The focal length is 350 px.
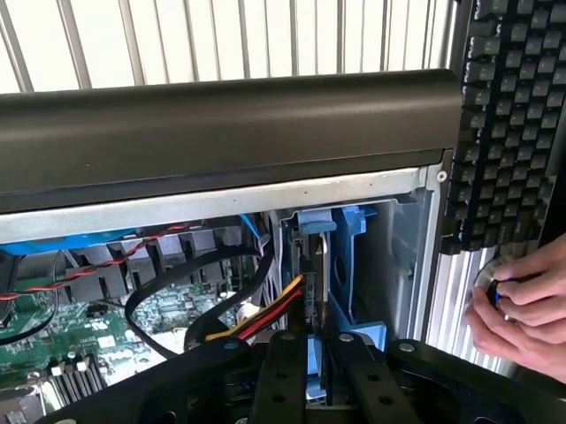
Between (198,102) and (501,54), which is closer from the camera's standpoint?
(198,102)

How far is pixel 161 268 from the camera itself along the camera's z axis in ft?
0.74

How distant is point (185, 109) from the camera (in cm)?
12.2

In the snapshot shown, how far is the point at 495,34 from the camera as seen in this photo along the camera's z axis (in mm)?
277

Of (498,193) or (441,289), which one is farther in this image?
(441,289)

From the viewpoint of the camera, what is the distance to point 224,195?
13.4 cm

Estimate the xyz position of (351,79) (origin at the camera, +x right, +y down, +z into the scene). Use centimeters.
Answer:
(2.7, -5.4, 13.6)

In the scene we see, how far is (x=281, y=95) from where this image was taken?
129 millimetres

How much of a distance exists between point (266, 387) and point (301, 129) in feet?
0.29

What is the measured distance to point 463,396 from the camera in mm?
84

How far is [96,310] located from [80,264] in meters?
0.11

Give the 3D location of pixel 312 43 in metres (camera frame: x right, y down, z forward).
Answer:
(0.025, -0.141, 0.284)

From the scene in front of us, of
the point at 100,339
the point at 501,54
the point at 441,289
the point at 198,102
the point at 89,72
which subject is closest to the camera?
the point at 198,102

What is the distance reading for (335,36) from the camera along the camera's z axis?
0.29 m

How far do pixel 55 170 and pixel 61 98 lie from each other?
2.5cm

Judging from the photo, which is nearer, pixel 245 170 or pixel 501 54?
pixel 245 170

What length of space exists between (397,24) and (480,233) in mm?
212

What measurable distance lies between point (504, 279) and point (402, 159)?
34.1 centimetres

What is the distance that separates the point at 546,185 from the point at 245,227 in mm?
318

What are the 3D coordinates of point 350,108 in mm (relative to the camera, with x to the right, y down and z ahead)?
(26, -42, 134)

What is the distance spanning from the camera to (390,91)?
137mm

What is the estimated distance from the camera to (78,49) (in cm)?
25.0

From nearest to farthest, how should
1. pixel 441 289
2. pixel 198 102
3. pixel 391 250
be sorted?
1. pixel 198 102
2. pixel 391 250
3. pixel 441 289
